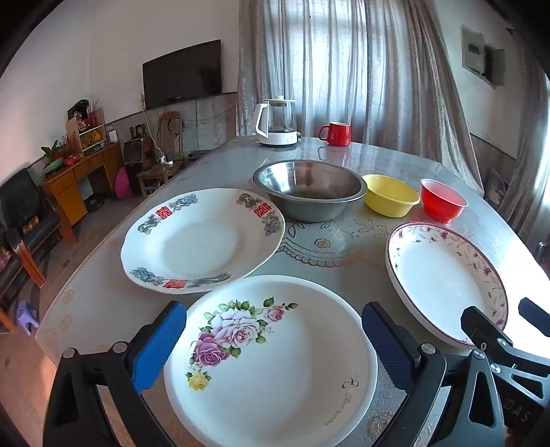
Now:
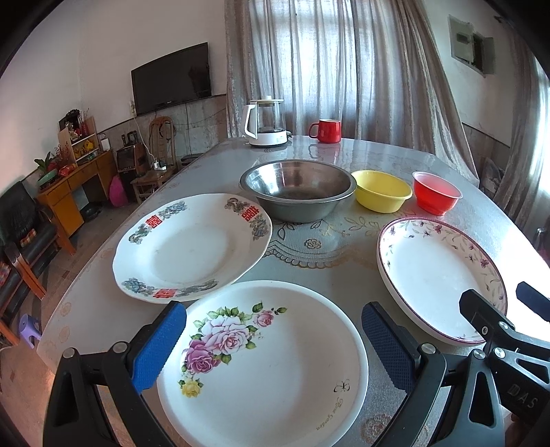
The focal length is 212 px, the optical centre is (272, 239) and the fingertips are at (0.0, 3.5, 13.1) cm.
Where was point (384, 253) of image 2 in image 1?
[392, 256]
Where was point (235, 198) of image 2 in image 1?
[247, 194]
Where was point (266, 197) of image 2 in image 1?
[279, 195]
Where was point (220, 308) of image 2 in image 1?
[231, 301]
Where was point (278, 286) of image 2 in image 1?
[290, 281]
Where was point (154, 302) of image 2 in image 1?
[164, 292]
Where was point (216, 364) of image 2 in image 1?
[225, 357]
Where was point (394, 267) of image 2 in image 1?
[401, 269]
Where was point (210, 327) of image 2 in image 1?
[220, 319]
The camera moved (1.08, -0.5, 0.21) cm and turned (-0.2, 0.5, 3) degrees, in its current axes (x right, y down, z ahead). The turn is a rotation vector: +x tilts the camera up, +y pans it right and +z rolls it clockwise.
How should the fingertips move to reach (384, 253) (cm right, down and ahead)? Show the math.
In image 1: (392, 256)
Lens distortion: too large to triangulate
Estimated depth ≈ 21.6 cm
Right of the camera ≈ 12.7 cm
Down from the camera ≈ 1.6 cm
From the fingertips = (right, down, depth) − fingertips = (12.7, 1.6, 21.6) − (0.0, 3.5, 13.1) = (12.7, -1.9, 8.5) cm
If I closed now, would that point be between the fingertips? no
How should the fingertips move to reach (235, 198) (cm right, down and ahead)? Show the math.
In image 1: (247, 194)
Lens distortion: small
Without the rotation = (247, 194) rotated by (0.2, -0.5, -3) degrees = (243, 195)
Disparity in x = 243 − 235 = 8 px, too small to triangulate
Estimated depth ≈ 28.7 cm
Right of the camera ≈ -5.2 cm
Down from the camera ≈ -5.7 cm
From the fingertips = (right, down, depth) − fingertips = (-5.2, -5.7, 28.7) − (0.0, 3.5, 13.1) = (-5.2, -9.2, 15.6) cm
If I closed now, would that point be between the fingertips? no
